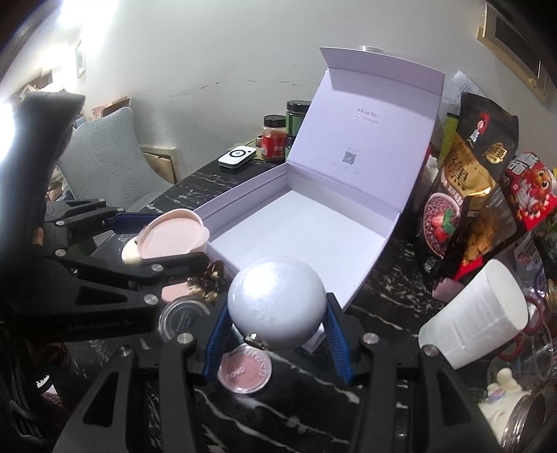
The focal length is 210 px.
Which direction, right or left from the camera's perspective, does the pearly white round compact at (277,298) travel if someone pushes it directly toward the box lid?
right
Which way, left or right in the image, would the box lid be shoved if the pearly white round compact were pushed straight into it?
right
With depth measured from the camera, does `depth(the box lid) > depth(the pearly white round compact)` hold?
yes
If a lamp at the camera lit two equally pale objects, which would get more light, the pearly white round compact or the box lid?
the pearly white round compact
If the photo is revealed on screen with a downward wipe, which of the pearly white round compact or the box lid shows up first?
the box lid
